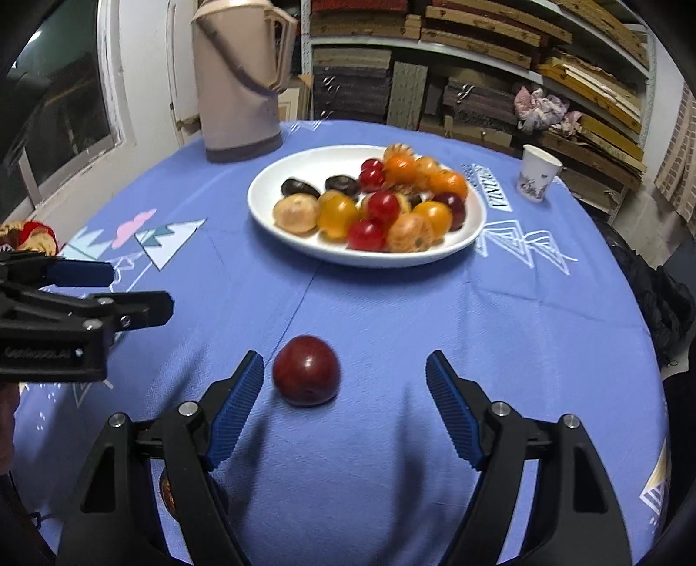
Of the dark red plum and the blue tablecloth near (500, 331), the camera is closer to the dark red plum.
